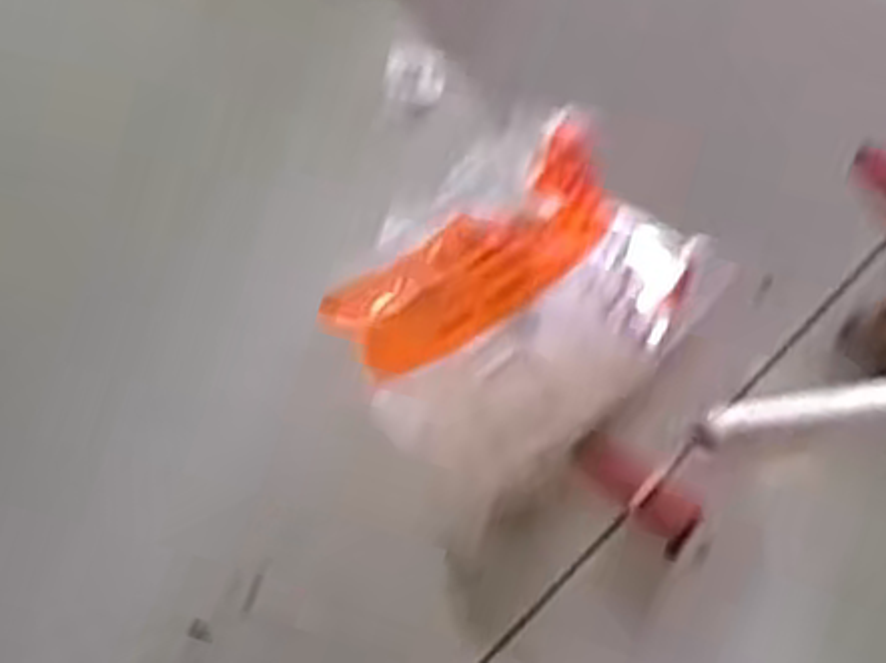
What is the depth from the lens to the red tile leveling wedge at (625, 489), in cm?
77.6
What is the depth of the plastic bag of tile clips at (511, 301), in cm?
77.3
